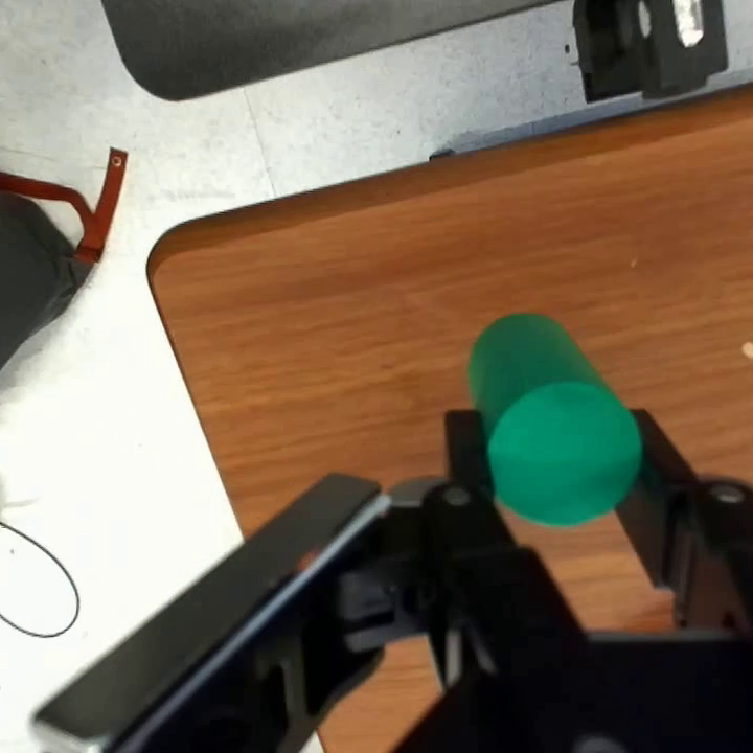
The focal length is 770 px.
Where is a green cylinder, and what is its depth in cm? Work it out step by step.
Position in the image: (560, 427)
Opposite edges: (486, 434), (618, 401)
Span in the image = √((618 − 486)² + (434 − 401)²) = 136 px
Real span ≈ 2.5 cm
Distance = focal length × real span ÷ span in the image = 770 × 2.5 ÷ 136 = 14.2 cm
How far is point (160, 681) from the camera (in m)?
0.085
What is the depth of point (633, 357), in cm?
25.3
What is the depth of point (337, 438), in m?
0.276
